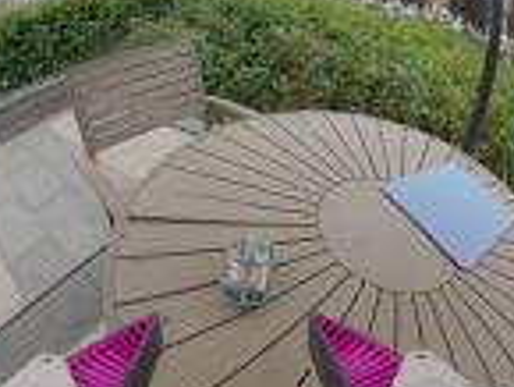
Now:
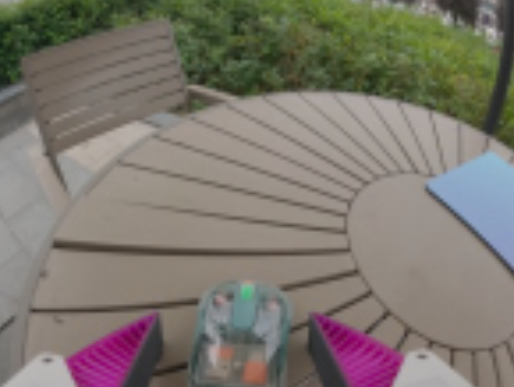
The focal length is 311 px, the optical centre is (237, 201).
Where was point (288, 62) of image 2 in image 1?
[296, 71]
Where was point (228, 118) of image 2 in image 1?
[242, 134]
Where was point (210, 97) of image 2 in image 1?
[226, 108]
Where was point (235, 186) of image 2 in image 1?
[246, 183]
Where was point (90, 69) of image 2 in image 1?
[124, 81]
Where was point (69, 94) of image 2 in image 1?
[106, 102]
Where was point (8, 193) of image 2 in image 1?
[32, 185]
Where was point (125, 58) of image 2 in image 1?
[154, 72]
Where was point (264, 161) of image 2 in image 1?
[266, 167]
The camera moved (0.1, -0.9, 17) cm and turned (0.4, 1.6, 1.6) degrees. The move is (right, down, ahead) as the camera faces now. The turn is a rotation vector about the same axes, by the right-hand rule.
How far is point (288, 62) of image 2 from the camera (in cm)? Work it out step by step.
In image 1: (296, 71)
Lens distortion: too large to triangulate
Estimated depth ≈ 180.8 cm
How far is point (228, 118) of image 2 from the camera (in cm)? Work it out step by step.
In image 1: (242, 134)
Lens distortion: small
With the camera's turn undone = (242, 134) rotated by (-0.4, -1.6, -1.6) degrees = (231, 136)
Disparity in y = 136 - 118 = 18 px
Pixels from centre = 136 - 201 = -65 px
Depth = (focal length × move down - pixels from centre × move ahead) / disparity = (311 × (-0.9) - (-65) × 17) / 18 = (-279.9 - (-1105)) / 18 = 825.1 / 18 = 45.8 cm
